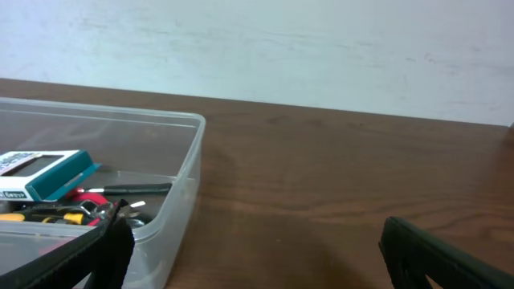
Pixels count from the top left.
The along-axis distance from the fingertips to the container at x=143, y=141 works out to 24.2 cm.
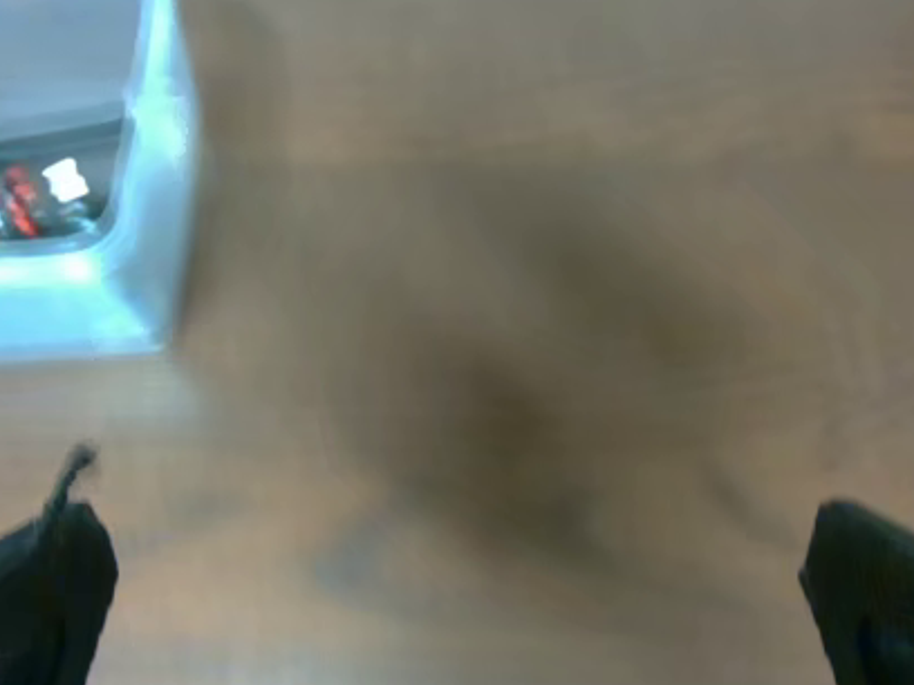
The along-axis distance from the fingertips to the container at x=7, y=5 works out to 31.0 cm.
